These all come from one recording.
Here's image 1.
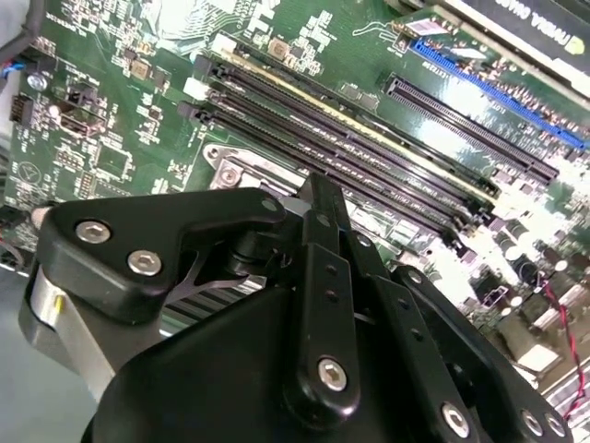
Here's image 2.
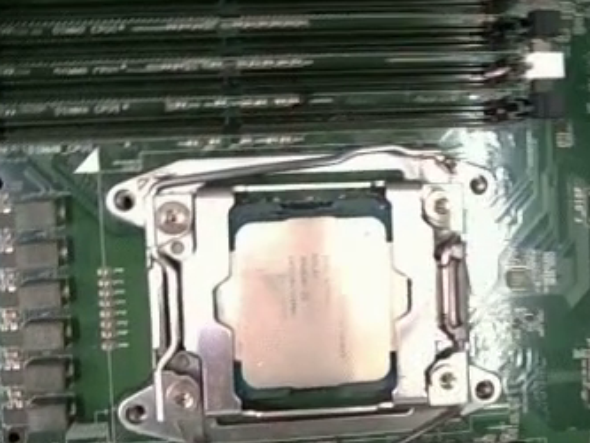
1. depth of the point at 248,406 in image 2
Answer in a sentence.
Looking through the camera, the point at 248,406 in image 2 is about 186 mm away.
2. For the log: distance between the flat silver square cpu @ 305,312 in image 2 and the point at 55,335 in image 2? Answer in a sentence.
In the real scene, the flat silver square cpu @ 305,312 in image 2 and the point at 55,335 in image 2 are separated by 64 mm, point to point.
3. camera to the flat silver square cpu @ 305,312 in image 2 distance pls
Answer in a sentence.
The z-distance from the camera to the flat silver square cpu @ 305,312 in image 2 is 182 mm.
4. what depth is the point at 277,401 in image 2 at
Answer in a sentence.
The range from the camera to the point at 277,401 in image 2 is 187 mm.
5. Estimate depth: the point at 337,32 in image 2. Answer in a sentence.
Measured from the camera, the point at 337,32 in image 2 is 185 mm away.
